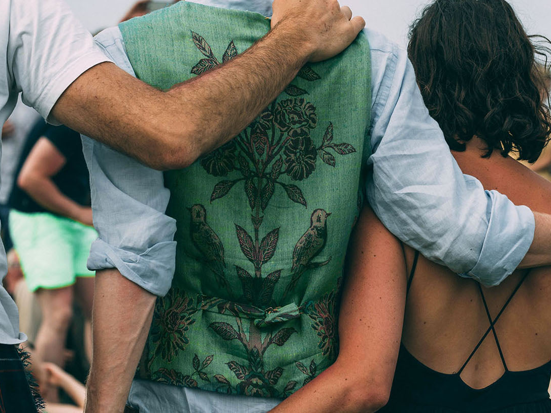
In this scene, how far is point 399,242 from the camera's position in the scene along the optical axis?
1.73m

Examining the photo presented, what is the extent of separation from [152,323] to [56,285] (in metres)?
2.58

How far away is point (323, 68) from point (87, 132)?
526 millimetres

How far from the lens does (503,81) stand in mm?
1908

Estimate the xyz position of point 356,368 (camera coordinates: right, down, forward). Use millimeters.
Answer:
(178, 354, 1669)

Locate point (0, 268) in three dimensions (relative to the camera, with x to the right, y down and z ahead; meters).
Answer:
(-0.52, 0.12, 1.44)

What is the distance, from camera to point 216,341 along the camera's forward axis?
5.44 feet

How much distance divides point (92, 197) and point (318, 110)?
0.52 metres

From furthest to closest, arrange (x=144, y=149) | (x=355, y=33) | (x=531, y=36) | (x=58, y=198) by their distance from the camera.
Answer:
(x=58, y=198), (x=531, y=36), (x=355, y=33), (x=144, y=149)

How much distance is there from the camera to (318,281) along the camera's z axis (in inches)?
66.2

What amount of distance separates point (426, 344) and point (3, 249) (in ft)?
3.26

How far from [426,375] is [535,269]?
0.36 metres

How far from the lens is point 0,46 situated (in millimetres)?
1346

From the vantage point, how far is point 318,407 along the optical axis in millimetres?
1626

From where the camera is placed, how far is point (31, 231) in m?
4.16

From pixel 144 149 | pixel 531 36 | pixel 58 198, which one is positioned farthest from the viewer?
pixel 58 198

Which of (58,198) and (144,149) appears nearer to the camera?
(144,149)

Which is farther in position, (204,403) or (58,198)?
(58,198)

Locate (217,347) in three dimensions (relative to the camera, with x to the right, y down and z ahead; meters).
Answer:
(-0.13, 0.31, 1.66)

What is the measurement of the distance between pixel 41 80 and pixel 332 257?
28.1 inches

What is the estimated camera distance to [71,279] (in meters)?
4.18

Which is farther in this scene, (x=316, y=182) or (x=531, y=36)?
(x=531, y=36)

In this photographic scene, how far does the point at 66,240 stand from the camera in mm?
4160
